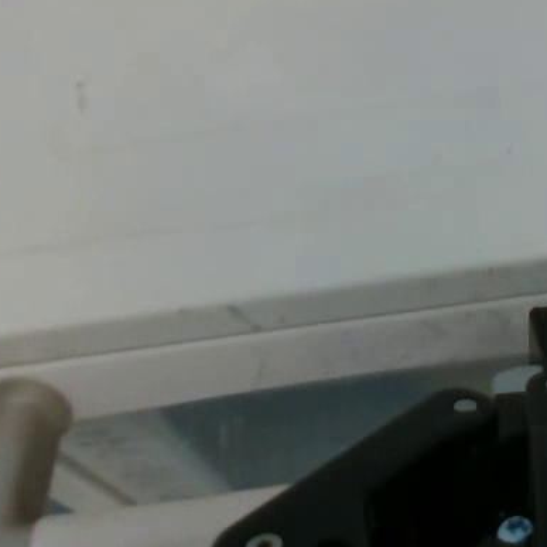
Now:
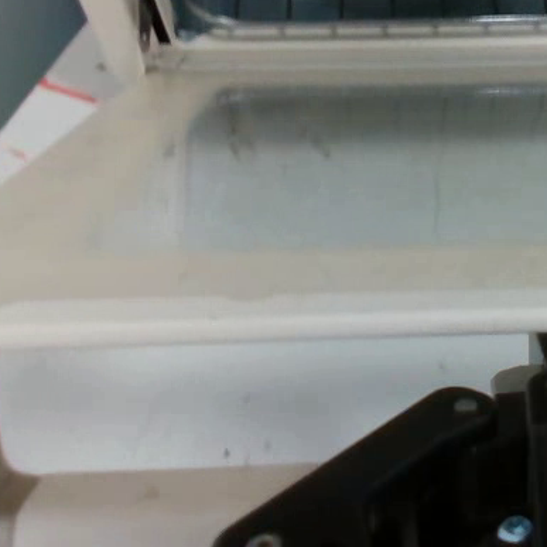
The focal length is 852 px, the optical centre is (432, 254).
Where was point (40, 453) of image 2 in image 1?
out of view
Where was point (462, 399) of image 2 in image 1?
on the gripper
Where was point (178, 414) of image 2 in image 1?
out of view
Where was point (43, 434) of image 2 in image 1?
out of view
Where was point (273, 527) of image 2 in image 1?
on the gripper
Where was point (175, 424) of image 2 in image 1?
out of view
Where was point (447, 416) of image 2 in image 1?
on the gripper
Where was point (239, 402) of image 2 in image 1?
out of view
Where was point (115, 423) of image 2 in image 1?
out of view
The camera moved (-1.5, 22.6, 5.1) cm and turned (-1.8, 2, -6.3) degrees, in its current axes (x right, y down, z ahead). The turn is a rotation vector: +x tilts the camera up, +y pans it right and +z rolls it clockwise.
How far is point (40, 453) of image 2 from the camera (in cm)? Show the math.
Match in image 1: out of view, so can't triangulate
Depth by eye ≈ 34.0 cm
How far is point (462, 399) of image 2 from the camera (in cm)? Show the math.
Match in image 1: it moves with the camera, so can't triangulate
Depth by eye ≈ 14.3 cm
